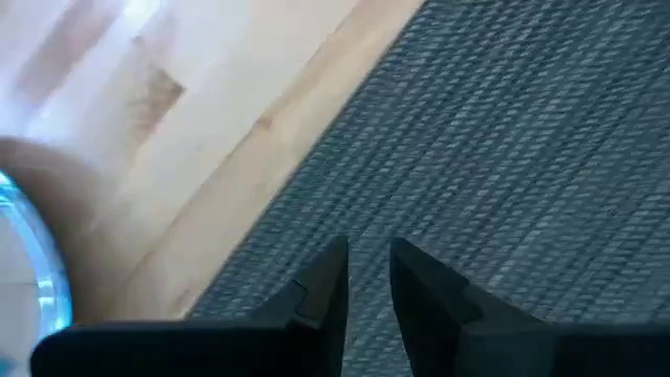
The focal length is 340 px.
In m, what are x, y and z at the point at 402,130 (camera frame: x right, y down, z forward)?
(0.037, -0.035, 0.195)

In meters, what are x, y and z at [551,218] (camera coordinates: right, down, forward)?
(0.119, 0.015, 0.188)

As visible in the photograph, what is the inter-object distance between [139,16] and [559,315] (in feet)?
1.005

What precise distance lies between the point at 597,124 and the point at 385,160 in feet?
0.386

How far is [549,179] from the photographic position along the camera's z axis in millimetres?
188

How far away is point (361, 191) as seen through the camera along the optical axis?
19.8 centimetres

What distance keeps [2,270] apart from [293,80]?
22.9 cm

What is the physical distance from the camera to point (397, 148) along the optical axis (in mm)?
195

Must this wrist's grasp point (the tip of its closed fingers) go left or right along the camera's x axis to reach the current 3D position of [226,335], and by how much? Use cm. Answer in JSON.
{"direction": "left", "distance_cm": 2.2}

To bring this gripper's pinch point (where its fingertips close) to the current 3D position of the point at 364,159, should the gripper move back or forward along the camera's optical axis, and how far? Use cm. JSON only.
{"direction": "forward", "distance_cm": 8.8}

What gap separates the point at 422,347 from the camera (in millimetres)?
75

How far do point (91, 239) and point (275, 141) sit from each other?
13.5cm

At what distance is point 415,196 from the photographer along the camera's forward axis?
195mm

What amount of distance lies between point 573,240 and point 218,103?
0.220m

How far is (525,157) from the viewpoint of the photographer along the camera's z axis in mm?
189

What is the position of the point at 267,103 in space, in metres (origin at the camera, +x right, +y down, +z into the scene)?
(-0.042, -0.053, 0.202)

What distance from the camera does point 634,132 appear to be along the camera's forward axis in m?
0.183

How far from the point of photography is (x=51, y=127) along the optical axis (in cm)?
21.5

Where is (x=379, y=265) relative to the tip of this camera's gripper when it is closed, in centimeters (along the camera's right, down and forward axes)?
(1.4, 2.4, 8.8)

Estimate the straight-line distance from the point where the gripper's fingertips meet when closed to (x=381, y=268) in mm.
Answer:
93

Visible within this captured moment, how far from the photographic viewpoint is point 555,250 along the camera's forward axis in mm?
188

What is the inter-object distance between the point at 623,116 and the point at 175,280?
277 millimetres
